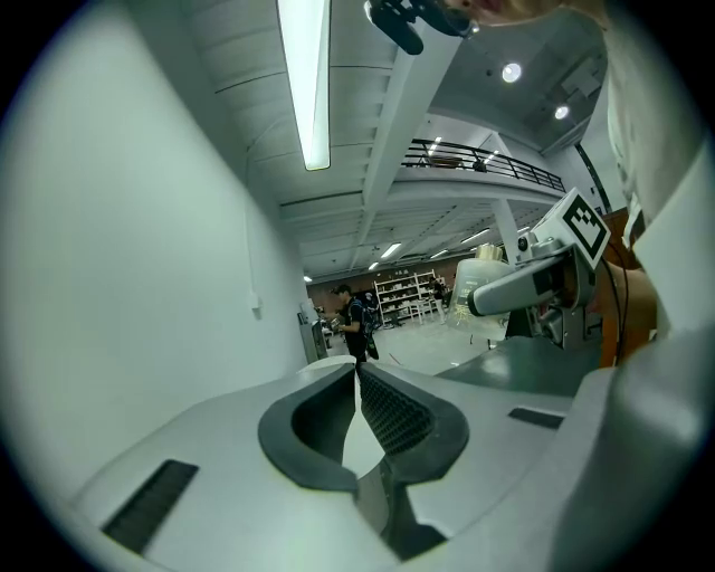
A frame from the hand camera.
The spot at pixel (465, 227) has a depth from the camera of 14.6 ft.
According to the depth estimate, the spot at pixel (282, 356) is 4.0 ft from the camera.
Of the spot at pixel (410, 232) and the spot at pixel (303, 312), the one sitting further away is the spot at pixel (410, 232).
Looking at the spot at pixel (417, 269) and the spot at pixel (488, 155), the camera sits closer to the spot at pixel (488, 155).
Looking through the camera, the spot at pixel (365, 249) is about 14.2 ft away.
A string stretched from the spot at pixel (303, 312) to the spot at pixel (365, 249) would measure 8.7 ft.
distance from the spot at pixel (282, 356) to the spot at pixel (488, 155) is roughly 17.1 ft
